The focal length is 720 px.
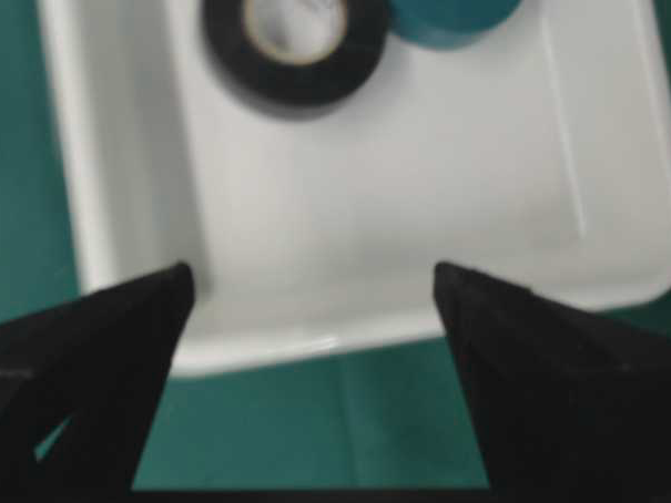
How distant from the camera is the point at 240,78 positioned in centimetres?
26.2

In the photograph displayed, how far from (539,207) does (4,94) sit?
217mm

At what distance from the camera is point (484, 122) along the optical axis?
1.015 ft

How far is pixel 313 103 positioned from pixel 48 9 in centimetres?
9.4

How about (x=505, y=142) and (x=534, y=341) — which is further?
(x=505, y=142)

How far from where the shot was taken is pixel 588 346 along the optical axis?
0.10 meters

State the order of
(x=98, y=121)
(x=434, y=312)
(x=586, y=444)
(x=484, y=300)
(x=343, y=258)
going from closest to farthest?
(x=586, y=444)
(x=484, y=300)
(x=98, y=121)
(x=434, y=312)
(x=343, y=258)

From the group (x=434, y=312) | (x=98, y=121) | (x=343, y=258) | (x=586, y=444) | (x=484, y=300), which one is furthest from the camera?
(x=343, y=258)

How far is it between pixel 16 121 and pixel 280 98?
9.6 cm

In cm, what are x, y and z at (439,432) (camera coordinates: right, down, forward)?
(4.2, 7.2, 28.7)

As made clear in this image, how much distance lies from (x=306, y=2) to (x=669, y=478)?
0.825 ft

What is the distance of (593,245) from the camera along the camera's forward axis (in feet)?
1.01

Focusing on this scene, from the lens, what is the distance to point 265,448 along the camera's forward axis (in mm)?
268

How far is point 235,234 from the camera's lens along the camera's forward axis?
275 millimetres

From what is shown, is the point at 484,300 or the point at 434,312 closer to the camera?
the point at 484,300

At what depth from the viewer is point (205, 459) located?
262 mm

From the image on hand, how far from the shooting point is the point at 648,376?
0.09 m

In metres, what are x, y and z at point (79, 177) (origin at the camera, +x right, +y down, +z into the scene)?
(-0.079, -0.023, 0.222)

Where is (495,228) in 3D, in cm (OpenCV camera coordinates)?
(6.7, -1.0, 30.5)

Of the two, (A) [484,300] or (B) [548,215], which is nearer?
(A) [484,300]

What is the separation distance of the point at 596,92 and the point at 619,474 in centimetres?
26.2

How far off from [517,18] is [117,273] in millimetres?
208

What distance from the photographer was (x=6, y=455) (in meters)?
0.08
